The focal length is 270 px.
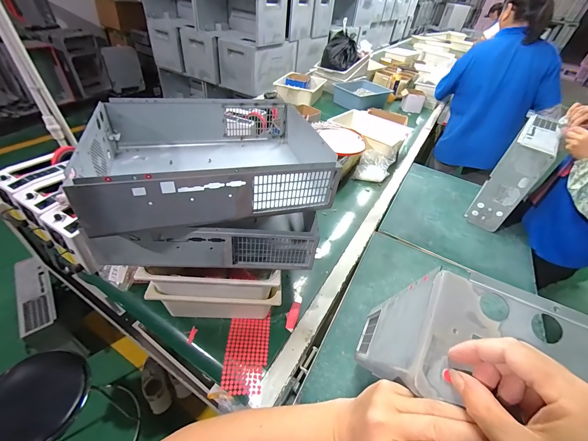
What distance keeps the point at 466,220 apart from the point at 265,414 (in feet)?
3.392

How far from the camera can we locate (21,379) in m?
0.759

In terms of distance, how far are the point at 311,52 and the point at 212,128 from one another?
5.627 ft

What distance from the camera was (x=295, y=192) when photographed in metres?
0.497

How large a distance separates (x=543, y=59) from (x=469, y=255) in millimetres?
992

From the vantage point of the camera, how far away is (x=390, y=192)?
110.1 centimetres

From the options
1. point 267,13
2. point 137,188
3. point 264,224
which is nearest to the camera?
point 137,188

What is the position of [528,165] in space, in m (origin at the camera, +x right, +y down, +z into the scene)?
(0.721, -0.171, 0.830)

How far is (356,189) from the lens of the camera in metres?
1.115

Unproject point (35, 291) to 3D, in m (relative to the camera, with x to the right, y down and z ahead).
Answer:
(-1.002, 0.275, 1.044)

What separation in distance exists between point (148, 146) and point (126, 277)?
32.0cm

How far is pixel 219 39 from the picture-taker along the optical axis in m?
1.582

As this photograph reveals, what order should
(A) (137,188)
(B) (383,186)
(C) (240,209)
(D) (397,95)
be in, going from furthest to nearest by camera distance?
(D) (397,95)
(B) (383,186)
(C) (240,209)
(A) (137,188)

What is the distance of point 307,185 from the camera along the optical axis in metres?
0.496

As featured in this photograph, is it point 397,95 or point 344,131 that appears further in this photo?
point 397,95

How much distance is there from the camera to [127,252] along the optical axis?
48.3 cm

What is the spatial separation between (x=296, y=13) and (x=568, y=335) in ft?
6.552

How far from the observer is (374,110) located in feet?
4.840

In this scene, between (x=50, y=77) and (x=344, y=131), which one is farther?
(x=50, y=77)

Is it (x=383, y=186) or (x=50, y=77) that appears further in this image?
(x=50, y=77)

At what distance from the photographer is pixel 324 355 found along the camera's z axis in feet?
1.991

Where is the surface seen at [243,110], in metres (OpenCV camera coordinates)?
(-0.127, -0.275, 0.676)

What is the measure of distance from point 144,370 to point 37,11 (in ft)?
8.181
